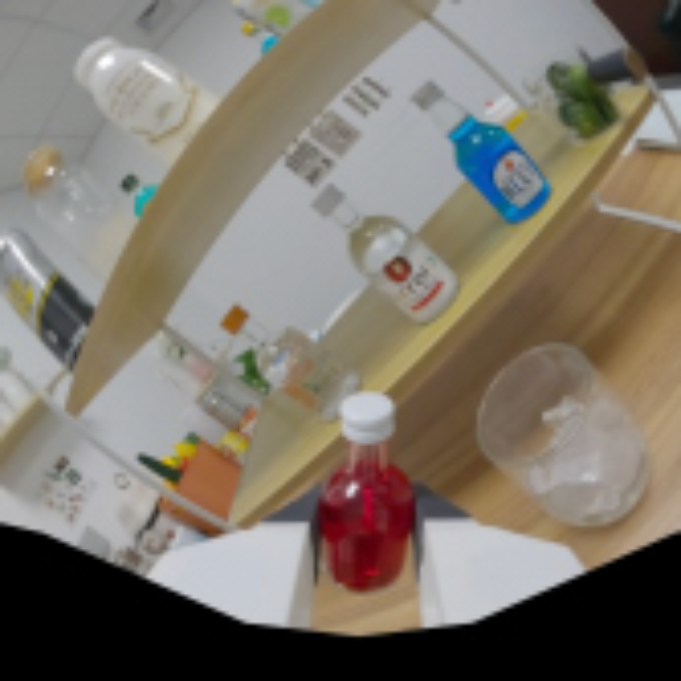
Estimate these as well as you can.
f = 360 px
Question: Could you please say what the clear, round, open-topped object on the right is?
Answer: A drinking glass

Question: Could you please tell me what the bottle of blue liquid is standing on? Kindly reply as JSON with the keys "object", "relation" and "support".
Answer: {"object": "bottle of blue liquid", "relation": "on", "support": "wooden shelf"}

Question: Would you say pixel x=120, y=173 lies more than 3000 mm from where the camera is? Return JSON.
Answer: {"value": false}

Question: Pixel x=279, y=316 is how far from the camera in millimetres? Return JSON.
Answer: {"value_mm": 2126}

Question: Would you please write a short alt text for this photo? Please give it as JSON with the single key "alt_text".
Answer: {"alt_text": "Tilted wrist-camera view of a gripper near a wooden shelf of assorted bottles, with a wooden surface beside it."}

Question: Now find how far the small red bottle located at x=364, y=519 is from the point located at x=405, y=267. Answer in millimetres. Return JSON.
Answer: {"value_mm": 135}

Question: What's the z-distance of the small red bottle located at x=364, y=519 from the camera in millimetres? Return JSON.
Answer: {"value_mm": 96}

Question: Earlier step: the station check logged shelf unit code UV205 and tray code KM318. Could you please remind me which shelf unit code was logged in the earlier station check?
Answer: The shelf unit code logged was UV205.

